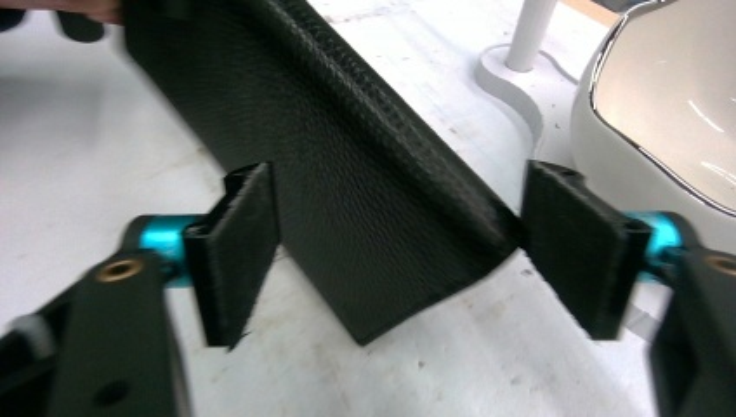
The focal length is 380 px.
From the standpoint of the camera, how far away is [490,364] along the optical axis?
0.154 m

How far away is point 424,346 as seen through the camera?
15.9 cm

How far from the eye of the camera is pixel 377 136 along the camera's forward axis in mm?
102

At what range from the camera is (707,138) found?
0.628 feet

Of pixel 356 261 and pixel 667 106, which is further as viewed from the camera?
pixel 667 106

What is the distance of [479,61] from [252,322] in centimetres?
23.8

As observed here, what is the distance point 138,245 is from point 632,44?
21.3 centimetres

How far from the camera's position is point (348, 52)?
0.353 feet

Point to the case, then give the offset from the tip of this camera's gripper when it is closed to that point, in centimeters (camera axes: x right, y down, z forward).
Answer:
[348, 157], offset (-1.5, -2.1, -0.1)

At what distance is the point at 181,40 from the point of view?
0.170m

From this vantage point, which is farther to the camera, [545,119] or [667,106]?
[545,119]

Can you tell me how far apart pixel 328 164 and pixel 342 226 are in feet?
0.072

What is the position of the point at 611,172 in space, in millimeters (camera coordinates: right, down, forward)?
(95, -14, 147)

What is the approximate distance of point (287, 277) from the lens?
17.9 cm

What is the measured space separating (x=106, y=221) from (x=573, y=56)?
35.2 centimetres

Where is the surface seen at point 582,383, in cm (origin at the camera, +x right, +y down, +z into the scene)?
(8.6, 7.0, 15.0)

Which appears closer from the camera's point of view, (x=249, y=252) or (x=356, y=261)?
(x=249, y=252)

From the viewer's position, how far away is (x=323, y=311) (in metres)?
0.169
